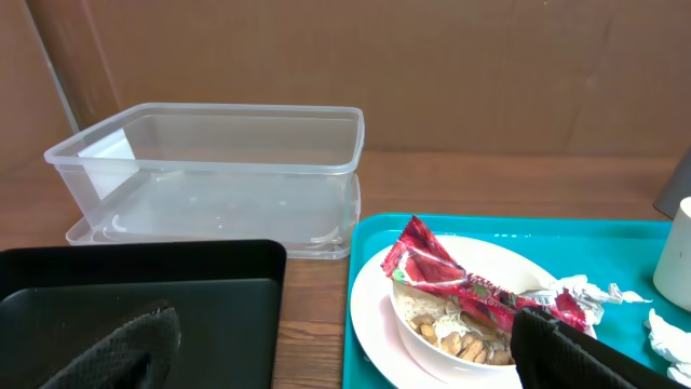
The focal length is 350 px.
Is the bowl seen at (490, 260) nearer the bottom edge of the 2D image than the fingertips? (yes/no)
No.
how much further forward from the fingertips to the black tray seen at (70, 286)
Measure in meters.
Approx. 0.187 m.
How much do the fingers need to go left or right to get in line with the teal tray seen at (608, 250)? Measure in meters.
0.287 m right.
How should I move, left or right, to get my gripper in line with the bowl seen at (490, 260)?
Right.
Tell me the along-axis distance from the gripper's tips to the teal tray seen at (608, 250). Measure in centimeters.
Approx. 24.5 cm.
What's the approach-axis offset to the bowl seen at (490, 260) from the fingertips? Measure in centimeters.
Approx. 20.6 cm.
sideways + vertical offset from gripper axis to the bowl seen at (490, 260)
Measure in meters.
0.140 m right; 0.134 m down.
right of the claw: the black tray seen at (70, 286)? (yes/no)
No.
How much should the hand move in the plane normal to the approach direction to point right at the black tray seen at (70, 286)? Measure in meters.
0.263 m left; 0.152 m down.
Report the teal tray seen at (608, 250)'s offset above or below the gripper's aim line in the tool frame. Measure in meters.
0.149 m down.
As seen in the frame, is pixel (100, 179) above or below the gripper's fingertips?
Above.
